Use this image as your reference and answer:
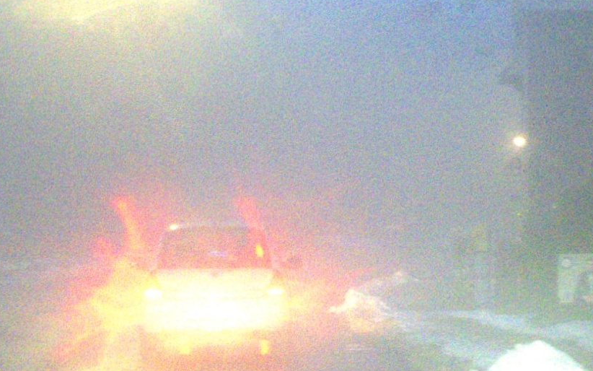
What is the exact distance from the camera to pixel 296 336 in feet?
81.6

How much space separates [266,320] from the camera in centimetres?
2483

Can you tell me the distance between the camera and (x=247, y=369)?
24827mm

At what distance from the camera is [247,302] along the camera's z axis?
81.5 ft

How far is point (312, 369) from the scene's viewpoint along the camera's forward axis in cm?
2481

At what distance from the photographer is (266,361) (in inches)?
979

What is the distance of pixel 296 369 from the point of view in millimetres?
24815

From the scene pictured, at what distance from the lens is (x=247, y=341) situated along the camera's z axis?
24.8 metres

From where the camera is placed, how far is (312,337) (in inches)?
978
